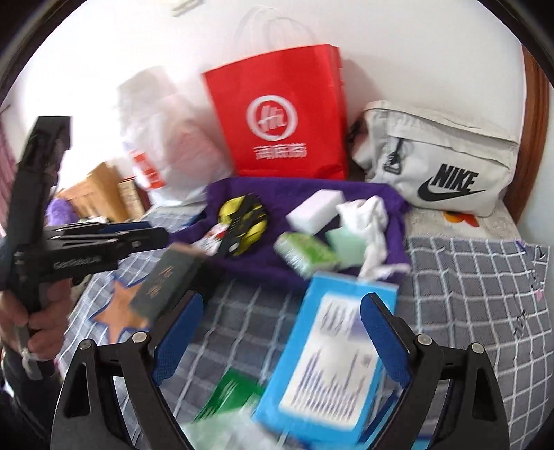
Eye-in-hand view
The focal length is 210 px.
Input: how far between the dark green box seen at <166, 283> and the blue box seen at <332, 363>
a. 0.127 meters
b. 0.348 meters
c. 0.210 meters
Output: c. 0.210 meters
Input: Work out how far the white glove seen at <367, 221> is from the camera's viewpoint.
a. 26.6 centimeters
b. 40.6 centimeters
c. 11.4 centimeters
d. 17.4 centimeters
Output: a. 26.6 centimeters
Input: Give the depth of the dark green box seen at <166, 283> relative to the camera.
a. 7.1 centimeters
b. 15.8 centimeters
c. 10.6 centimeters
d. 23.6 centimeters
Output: d. 23.6 centimeters
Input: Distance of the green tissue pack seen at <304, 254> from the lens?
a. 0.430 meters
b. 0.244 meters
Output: b. 0.244 meters
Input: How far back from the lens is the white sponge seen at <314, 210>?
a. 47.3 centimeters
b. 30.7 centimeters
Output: b. 30.7 centimeters
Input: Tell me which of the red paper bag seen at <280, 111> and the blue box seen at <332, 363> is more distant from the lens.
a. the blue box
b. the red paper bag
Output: b. the red paper bag
